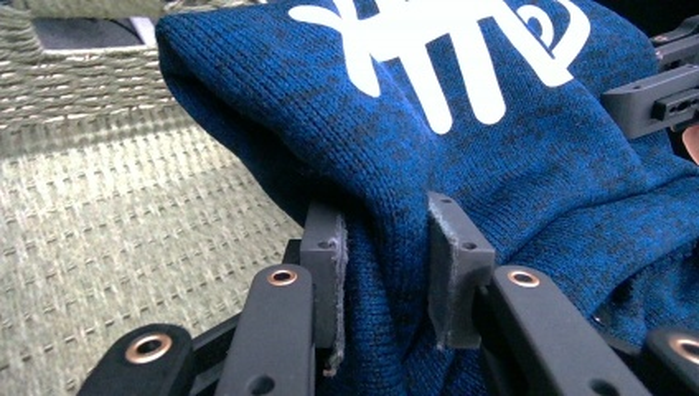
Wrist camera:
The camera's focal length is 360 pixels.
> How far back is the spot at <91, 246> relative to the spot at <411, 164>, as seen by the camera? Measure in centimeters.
16.9
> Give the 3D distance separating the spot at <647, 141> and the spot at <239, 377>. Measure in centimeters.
20.2
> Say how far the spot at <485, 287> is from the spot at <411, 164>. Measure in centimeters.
3.5
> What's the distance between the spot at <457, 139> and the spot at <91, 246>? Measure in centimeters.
27.1
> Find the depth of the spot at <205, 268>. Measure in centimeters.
27.7
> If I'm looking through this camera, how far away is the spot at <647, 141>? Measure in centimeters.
16.7
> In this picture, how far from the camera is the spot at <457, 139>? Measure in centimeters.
12.0
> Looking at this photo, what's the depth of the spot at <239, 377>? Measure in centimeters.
4.7
